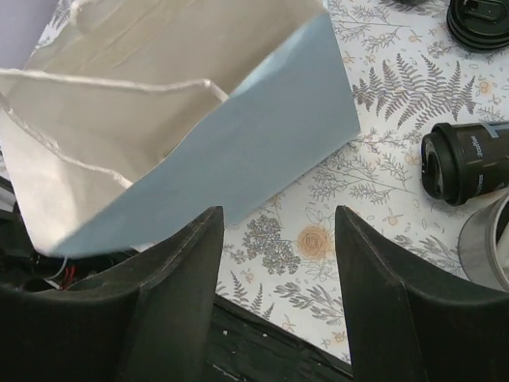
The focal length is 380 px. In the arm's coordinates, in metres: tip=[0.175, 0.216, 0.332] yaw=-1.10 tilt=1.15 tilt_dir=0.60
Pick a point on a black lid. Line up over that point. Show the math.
Black lid: at (494, 3)
Going straight down, the gripper lands at: (360, 251)
Gap right in the picture ≈ 0.173 m
Gap up in the picture ≈ 0.279 m
Picture right, in the arm's axes = (cos(yaw), sin(yaw)) = (cos(-1.10), sin(-1.10)) = (0.454, -0.891)
Picture up, in the arm's axes = (-sin(yaw), cos(yaw)) = (0.891, 0.454)
Move = gap right · picture right + gap up · picture up = 0.173 · (0.454, -0.891) + 0.279 · (0.891, 0.454) = (0.327, -0.027) m
Goal = tip + move = (0.175, 0.216) + (0.327, -0.027) = (0.502, 0.189) m
Distance to move = √(0.327² + (-0.027)²) = 0.328 m
Already lined up (within 0.02 m)? 0.328 ≥ 0.02, so no
